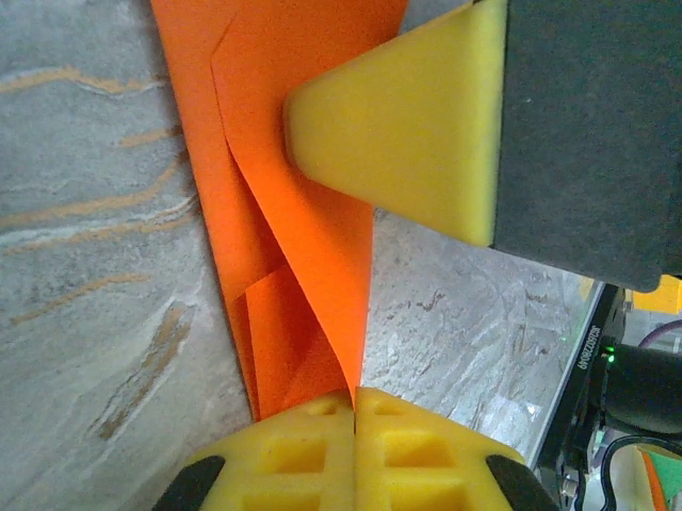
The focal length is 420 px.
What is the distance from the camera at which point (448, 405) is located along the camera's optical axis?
0.497 ft

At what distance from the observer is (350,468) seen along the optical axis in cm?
6.0

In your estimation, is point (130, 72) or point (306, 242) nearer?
point (130, 72)

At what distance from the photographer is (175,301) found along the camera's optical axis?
7.2 cm

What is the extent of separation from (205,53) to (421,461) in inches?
3.08

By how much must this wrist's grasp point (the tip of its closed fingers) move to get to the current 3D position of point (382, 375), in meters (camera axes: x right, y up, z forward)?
(0.009, 0.001, 0.026)

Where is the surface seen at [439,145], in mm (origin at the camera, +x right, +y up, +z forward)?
(14, 16, 62)

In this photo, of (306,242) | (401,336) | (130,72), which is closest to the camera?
(130,72)

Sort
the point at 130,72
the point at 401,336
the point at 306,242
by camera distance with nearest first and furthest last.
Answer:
the point at 130,72 < the point at 306,242 < the point at 401,336

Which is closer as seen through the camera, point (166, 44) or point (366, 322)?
point (166, 44)

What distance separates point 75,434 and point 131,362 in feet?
0.041

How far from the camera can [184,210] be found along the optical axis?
0.071m

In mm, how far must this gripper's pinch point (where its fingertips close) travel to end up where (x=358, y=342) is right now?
17

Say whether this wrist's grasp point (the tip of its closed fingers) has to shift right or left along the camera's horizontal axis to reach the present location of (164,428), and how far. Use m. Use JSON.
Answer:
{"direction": "left", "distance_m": 0.033}

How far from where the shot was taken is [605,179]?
2.40 inches

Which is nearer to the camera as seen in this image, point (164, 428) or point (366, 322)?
point (164, 428)

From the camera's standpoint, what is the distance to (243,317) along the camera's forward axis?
0.261 ft

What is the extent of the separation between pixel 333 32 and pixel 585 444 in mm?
295

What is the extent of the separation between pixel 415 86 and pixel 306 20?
3.5 centimetres

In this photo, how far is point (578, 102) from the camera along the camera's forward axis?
0.057 meters

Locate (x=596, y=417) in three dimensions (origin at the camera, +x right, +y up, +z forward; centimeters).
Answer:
(17.3, -11.2, 28.6)

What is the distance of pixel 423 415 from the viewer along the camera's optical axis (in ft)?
0.249

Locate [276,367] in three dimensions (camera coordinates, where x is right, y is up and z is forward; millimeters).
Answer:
(-14, -23, 86)

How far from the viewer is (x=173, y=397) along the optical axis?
7.3 cm

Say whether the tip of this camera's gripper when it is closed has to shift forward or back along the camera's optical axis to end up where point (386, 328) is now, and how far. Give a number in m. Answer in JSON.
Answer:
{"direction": "forward", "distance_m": 0.025}

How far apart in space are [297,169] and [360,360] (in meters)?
0.050

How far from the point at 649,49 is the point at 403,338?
9.1 centimetres
